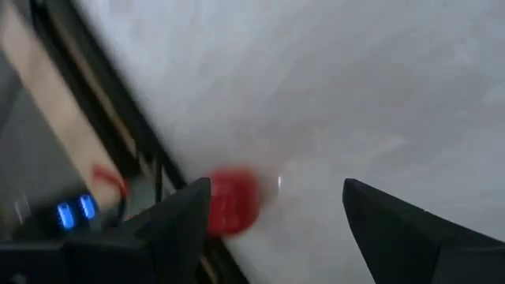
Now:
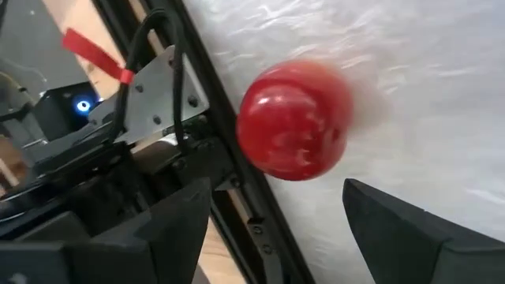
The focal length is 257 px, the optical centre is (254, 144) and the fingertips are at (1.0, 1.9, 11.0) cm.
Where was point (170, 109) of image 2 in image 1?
[153, 199]
